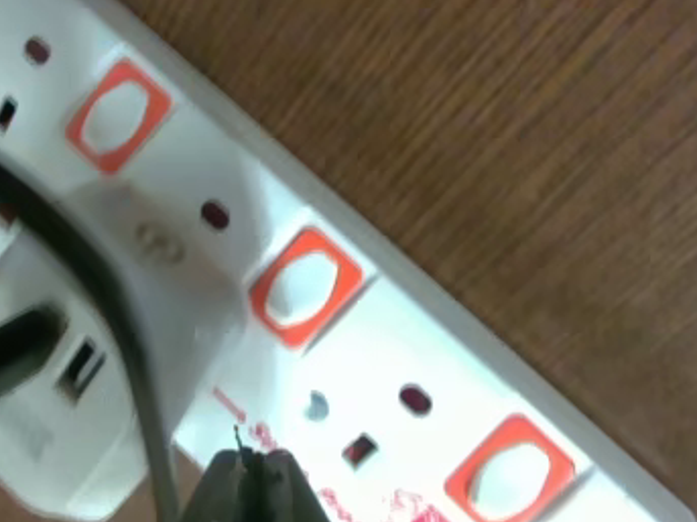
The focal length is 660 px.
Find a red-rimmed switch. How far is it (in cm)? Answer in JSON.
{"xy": [122, 112], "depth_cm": 14.1}
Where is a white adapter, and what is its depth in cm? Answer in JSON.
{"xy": [53, 437], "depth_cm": 12.3}
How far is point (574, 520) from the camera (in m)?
0.12
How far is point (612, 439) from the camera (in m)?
0.14
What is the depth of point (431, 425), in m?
0.13
